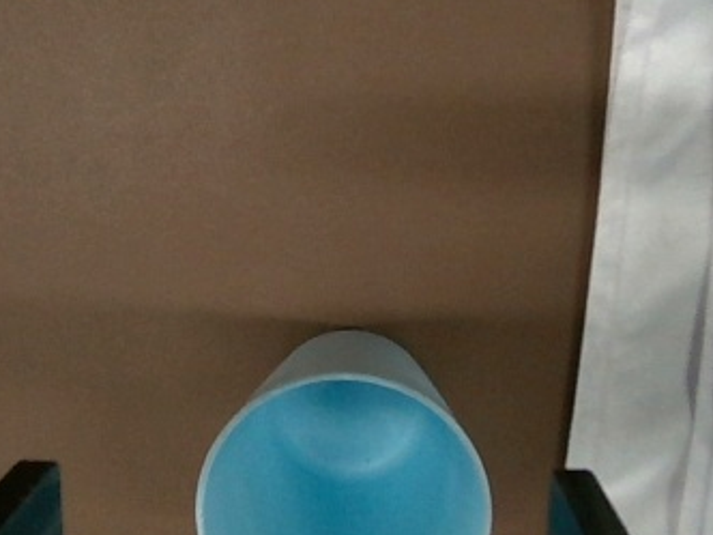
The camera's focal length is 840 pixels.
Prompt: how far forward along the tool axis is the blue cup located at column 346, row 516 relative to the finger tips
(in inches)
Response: approx. 4.4 inches

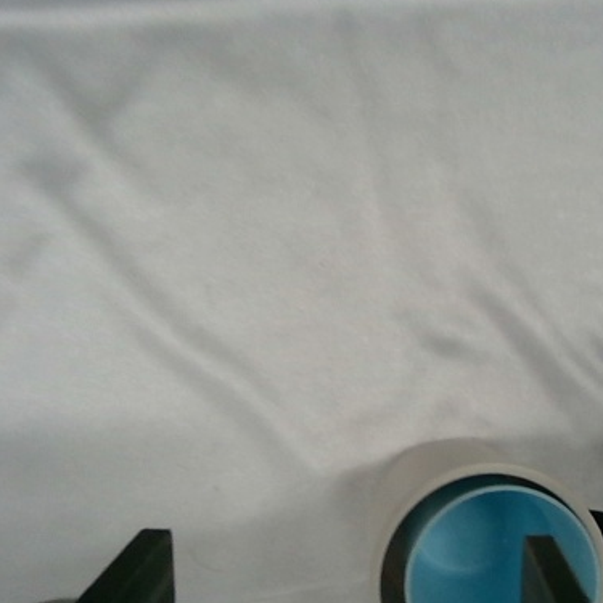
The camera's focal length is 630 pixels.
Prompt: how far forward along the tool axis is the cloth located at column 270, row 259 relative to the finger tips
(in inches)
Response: approx. 6.4 inches

